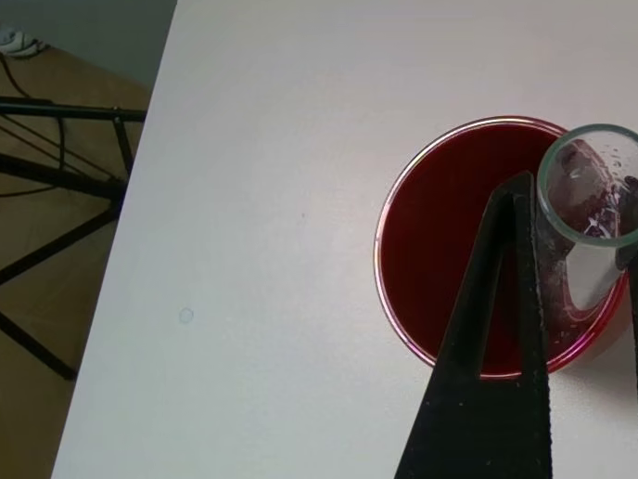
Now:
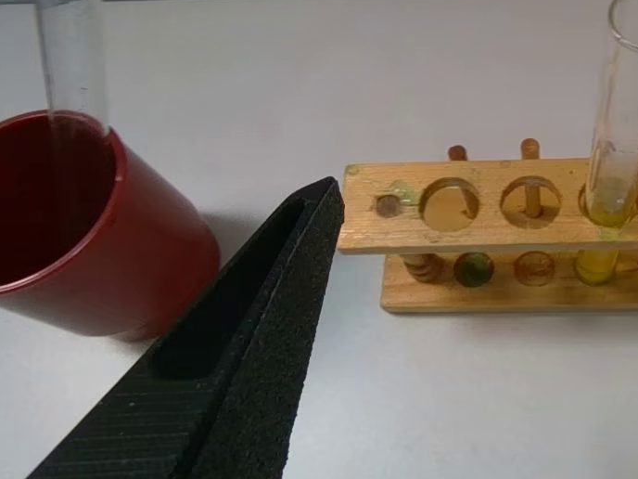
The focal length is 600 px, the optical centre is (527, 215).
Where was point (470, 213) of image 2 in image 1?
out of view
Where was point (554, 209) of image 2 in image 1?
out of view
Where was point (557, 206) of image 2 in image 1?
out of view
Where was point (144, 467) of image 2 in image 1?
on the gripper
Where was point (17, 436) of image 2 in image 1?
hidden
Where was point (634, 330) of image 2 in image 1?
out of view
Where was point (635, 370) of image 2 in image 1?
out of view
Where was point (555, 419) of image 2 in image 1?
out of view
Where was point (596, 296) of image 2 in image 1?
out of view
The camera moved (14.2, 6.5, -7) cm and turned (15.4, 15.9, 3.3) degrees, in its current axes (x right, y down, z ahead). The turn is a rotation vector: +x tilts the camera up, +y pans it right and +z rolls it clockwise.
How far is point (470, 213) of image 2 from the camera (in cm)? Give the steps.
Same point in image 1: out of view, so can't triangulate
Depth ≈ 23.5 cm
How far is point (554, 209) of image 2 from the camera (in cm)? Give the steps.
Same point in image 1: out of view, so can't triangulate
Depth ≈ 23.3 cm
